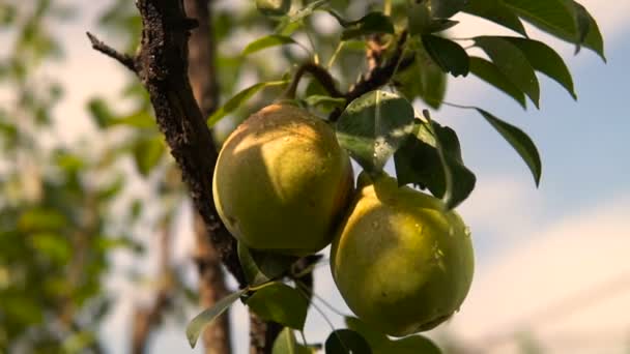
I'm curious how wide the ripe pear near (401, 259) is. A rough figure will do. 7 cm
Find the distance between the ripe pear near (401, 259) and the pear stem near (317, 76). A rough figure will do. 16 cm
